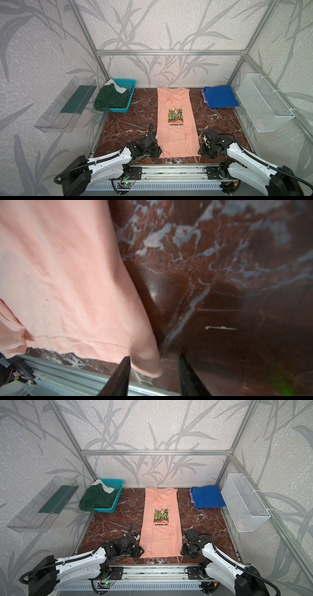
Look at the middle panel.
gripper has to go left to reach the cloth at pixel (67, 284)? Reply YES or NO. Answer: YES
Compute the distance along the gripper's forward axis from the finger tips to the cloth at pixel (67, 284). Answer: 2.1 centimeters
